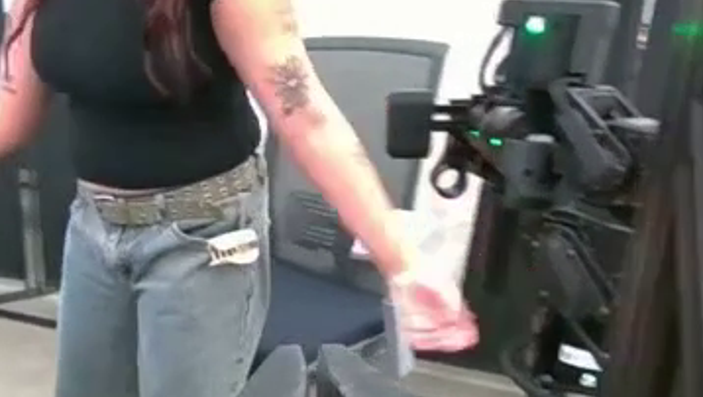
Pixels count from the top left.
Pixel (x=315, y=242) lies at roughly 1.53 meters from the camera.
Measured in 3D, the distance from pixel (x=472, y=364) to pixel (x=165, y=14) is 1.87 meters.
From the camera's viewpoint, the farther of pixel (x=629, y=360) and pixel (x=165, y=14) is pixel (x=165, y=14).
The distance from the camera to pixel (x=472, y=364) is 2.30 meters.
Pixel (x=637, y=81) is at a depth of 1.96 meters.
The real-world distance between pixel (x=629, y=360) and pixel (x=423, y=54) is approximately 1.24 meters.
The distance from the camera to pixel (x=379, y=319) is 1.38 meters.
Looking through the camera, pixel (x=423, y=54) is about 1.41 meters away.
